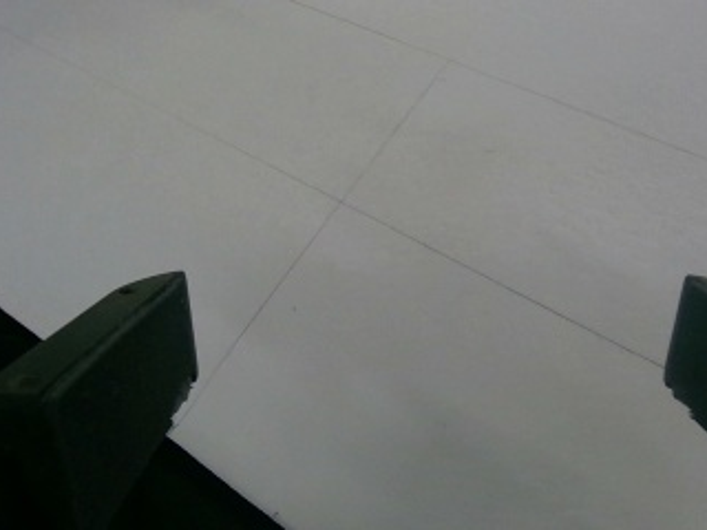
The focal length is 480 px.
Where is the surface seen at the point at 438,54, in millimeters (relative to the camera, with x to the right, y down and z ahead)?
(42, -103, 231)

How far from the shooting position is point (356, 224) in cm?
19.8

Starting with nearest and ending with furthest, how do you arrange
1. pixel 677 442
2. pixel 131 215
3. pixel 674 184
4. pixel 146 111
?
pixel 677 442, pixel 674 184, pixel 131 215, pixel 146 111

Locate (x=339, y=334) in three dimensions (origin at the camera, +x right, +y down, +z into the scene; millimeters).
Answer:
(-5, 26, 180)

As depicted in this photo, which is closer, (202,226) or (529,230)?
(529,230)

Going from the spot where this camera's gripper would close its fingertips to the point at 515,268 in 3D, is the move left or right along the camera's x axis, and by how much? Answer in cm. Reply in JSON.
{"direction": "right", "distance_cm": 4.7}

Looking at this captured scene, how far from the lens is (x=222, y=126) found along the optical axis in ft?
0.751

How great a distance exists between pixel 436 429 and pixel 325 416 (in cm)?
3.8

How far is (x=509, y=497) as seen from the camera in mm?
150

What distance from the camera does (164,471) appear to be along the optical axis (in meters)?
0.168

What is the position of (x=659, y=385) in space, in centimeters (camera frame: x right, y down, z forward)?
(10.4, 4.1, 15.6)

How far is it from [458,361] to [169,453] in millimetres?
106

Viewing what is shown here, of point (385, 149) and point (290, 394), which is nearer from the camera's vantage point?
point (290, 394)

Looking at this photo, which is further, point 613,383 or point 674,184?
point 674,184

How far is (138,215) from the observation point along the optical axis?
0.214m

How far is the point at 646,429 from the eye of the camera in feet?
0.498

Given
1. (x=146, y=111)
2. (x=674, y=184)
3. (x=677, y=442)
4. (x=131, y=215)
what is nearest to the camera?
(x=677, y=442)

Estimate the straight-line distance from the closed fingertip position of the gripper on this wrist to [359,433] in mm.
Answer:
75

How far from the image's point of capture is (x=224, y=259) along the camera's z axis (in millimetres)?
200

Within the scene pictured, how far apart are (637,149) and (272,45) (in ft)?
0.593

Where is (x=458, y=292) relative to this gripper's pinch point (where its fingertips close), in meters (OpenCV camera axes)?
(0.024, 0.004, 0.069)

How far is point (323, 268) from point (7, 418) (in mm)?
138

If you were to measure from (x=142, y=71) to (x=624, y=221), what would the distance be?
23.9 cm

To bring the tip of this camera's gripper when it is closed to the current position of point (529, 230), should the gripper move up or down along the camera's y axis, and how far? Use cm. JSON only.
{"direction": "up", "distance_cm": 2.0}

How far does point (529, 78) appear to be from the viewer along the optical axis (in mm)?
218

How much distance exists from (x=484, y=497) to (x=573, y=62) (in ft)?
0.632

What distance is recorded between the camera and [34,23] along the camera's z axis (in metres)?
0.277
